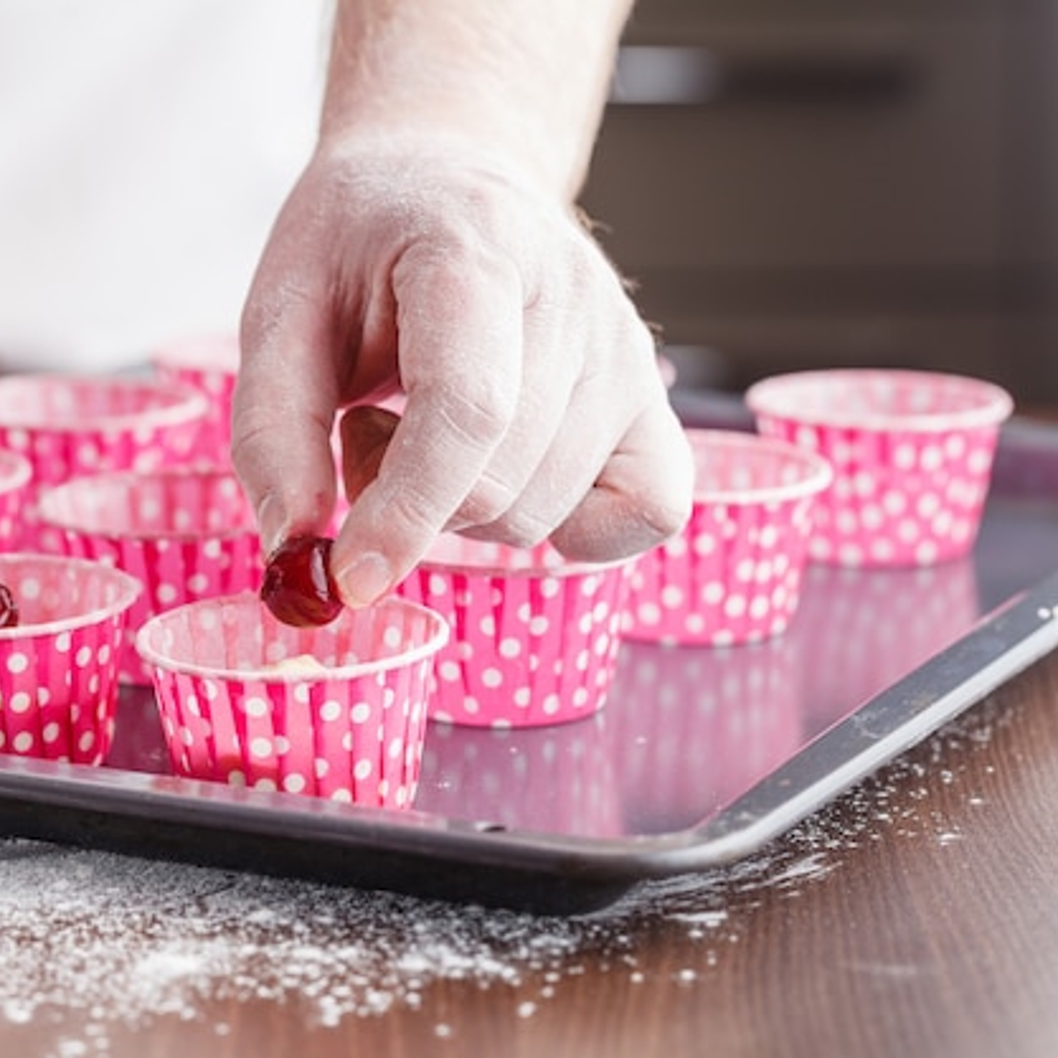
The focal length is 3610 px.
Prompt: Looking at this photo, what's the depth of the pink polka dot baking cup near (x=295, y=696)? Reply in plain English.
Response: The picture puts the pink polka dot baking cup near (x=295, y=696) at a depth of 762 millimetres.

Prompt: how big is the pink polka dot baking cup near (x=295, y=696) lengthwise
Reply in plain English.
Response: At its longest, the pink polka dot baking cup near (x=295, y=696) measures roughly 59 millimetres.

